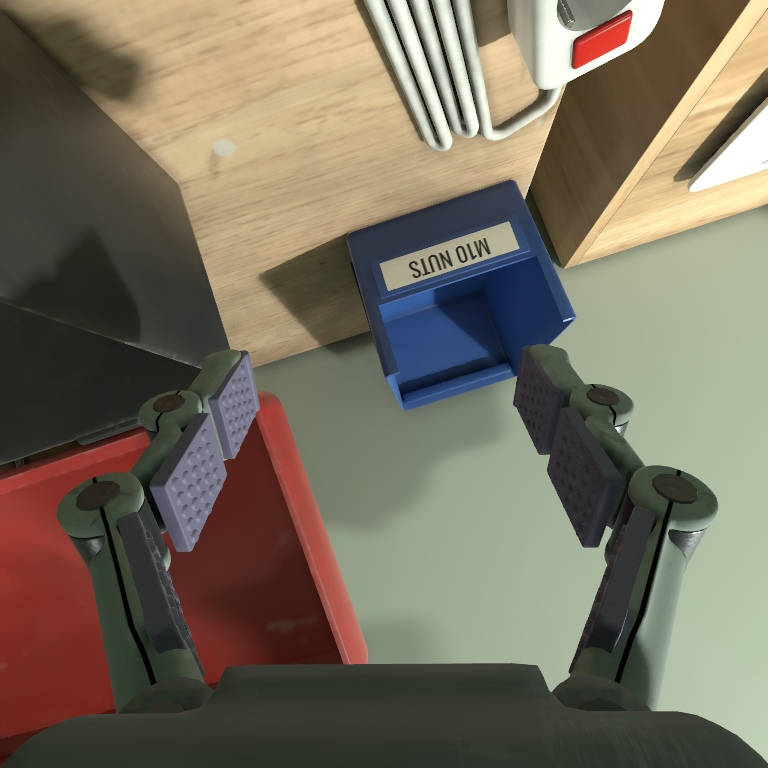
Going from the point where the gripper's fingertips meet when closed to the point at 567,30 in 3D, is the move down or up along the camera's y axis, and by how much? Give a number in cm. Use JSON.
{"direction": "up", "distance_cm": 14.9}

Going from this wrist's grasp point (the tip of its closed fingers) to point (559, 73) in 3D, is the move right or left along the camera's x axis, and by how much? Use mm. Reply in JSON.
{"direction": "right", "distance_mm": 81}

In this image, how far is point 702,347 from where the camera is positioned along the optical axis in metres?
0.572

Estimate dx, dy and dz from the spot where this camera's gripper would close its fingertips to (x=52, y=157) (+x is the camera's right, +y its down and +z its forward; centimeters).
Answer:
(-11.4, -8.0, 1.2)

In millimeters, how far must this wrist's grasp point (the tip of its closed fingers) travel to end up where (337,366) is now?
482

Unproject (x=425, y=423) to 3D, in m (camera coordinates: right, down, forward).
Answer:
(0.055, 0.053, 0.592)

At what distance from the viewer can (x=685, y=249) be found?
0.596 metres

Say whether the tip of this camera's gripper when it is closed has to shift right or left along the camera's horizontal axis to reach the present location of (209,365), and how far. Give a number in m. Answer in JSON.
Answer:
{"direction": "left", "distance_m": 0.053}

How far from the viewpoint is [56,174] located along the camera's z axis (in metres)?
0.151

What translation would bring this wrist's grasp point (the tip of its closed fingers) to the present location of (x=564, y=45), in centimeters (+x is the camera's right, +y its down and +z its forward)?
(7.7, -14.8, 5.1)

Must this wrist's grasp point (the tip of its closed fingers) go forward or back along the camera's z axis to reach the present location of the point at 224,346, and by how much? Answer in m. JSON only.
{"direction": "forward", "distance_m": 0.093}

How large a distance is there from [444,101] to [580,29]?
79 millimetres

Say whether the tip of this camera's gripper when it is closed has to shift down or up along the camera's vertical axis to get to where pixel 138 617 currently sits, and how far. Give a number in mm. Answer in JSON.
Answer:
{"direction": "down", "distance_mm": 33}

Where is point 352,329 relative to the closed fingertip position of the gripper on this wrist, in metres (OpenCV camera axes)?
(-0.042, -0.075, 0.450)

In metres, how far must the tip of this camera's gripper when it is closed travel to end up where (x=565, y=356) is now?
0.055

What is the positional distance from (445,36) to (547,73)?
5.0 cm

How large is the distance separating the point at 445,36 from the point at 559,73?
0.055m

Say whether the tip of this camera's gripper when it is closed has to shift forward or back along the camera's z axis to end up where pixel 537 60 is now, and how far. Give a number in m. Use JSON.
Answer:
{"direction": "forward", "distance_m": 0.056}

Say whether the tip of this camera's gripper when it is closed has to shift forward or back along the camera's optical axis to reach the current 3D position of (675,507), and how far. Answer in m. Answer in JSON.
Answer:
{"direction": "back", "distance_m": 0.057}

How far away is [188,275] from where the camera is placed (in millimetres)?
222
